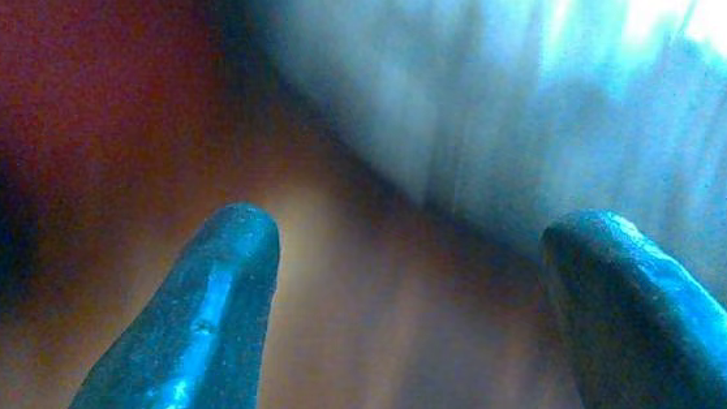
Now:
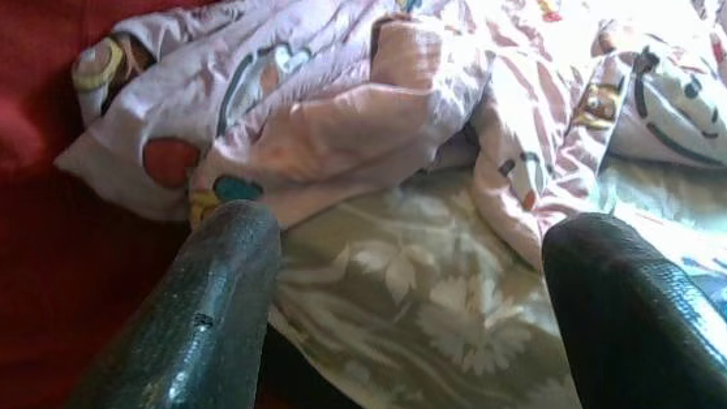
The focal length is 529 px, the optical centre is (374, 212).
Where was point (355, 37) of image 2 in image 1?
out of view
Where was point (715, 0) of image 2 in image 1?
out of view
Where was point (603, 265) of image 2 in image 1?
on the gripper
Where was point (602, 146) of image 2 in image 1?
out of view
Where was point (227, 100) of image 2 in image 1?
out of view
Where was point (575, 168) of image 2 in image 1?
out of view
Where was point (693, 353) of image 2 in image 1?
on the gripper
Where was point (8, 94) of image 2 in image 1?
out of view
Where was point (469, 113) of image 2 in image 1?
out of view
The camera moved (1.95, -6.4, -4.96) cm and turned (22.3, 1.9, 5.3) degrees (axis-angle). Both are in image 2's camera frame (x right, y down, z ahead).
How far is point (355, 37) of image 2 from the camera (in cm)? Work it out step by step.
Match in image 1: out of view, so can't triangulate
Estimated depth ≈ 69.3 cm
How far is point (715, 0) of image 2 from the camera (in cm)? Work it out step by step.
Match in image 1: out of view, so can't triangulate
Estimated depth ≈ 98.3 cm
